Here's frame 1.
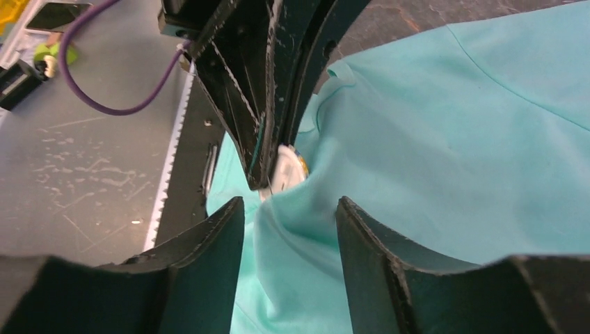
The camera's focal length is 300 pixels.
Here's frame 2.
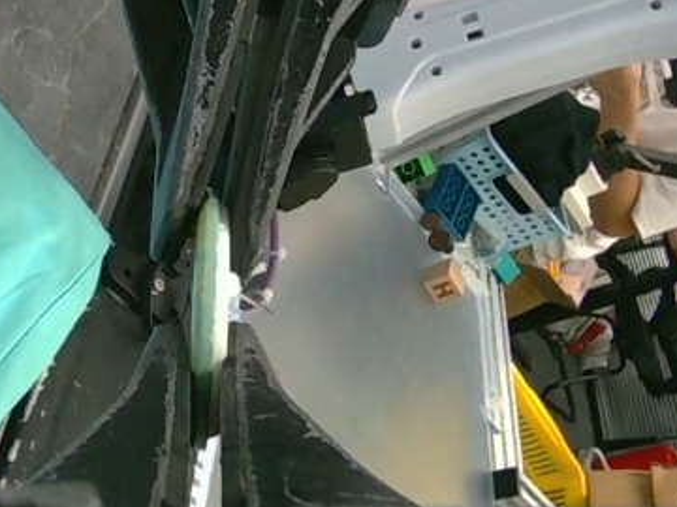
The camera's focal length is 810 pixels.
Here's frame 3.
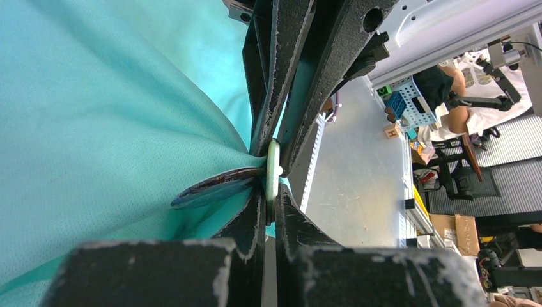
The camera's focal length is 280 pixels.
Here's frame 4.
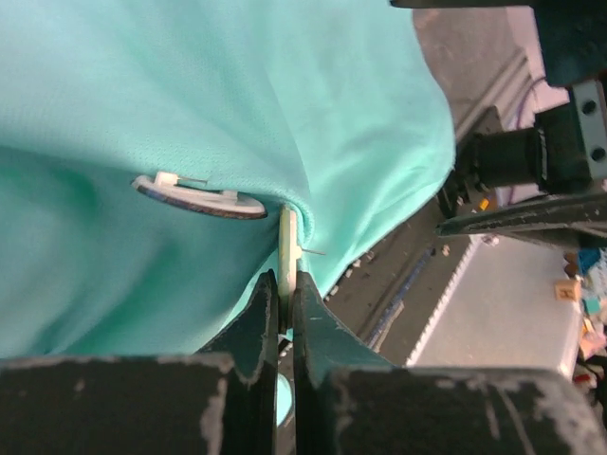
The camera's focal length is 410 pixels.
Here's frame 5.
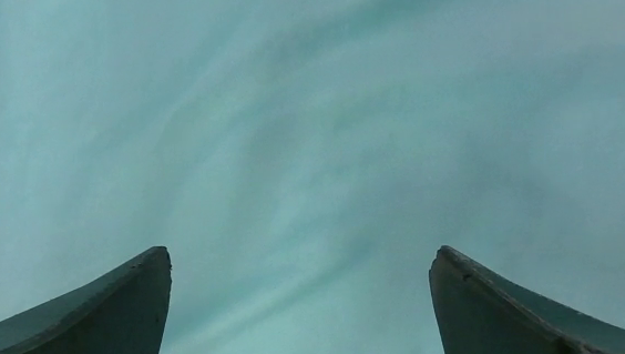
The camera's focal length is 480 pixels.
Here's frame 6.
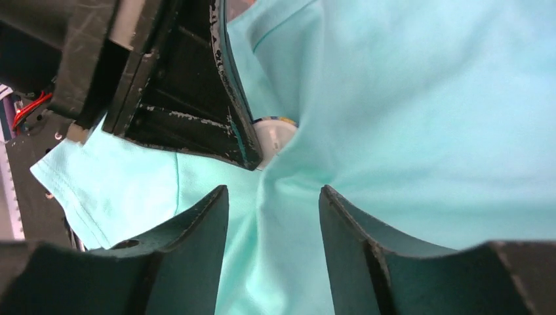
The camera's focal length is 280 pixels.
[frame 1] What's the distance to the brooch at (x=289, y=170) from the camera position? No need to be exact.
0.15 meters
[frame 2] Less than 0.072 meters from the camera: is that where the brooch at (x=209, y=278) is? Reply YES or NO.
NO
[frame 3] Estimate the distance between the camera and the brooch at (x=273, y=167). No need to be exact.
0.12 meters
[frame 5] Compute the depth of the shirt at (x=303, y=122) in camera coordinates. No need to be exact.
0.24 meters
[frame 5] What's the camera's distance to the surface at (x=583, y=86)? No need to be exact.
0.21 meters
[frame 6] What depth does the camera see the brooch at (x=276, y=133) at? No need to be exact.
0.17 meters
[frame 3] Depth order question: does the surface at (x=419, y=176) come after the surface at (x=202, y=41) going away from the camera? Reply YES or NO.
YES
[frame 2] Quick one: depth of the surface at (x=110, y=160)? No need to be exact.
0.48 meters
